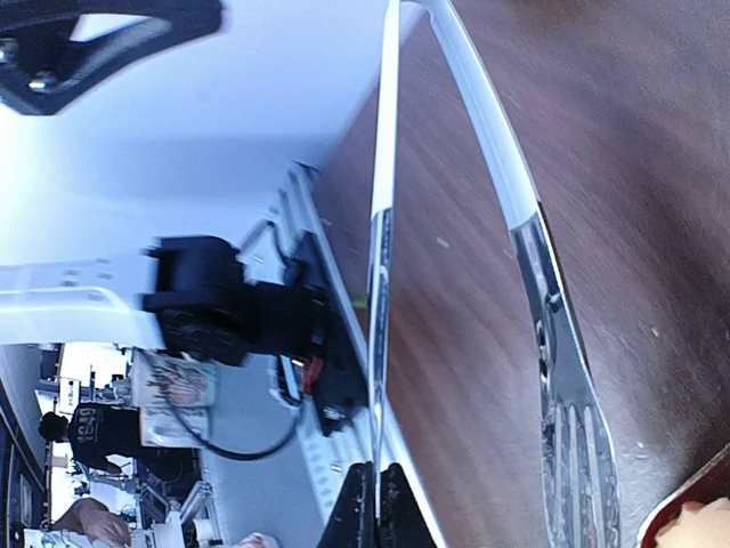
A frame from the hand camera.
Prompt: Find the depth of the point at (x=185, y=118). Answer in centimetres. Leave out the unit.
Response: 38.1

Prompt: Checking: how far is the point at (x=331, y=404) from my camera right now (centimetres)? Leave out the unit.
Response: 29.9

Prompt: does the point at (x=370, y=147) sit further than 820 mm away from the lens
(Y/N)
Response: N

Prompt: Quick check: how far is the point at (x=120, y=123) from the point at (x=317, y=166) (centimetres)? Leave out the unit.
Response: 25.1

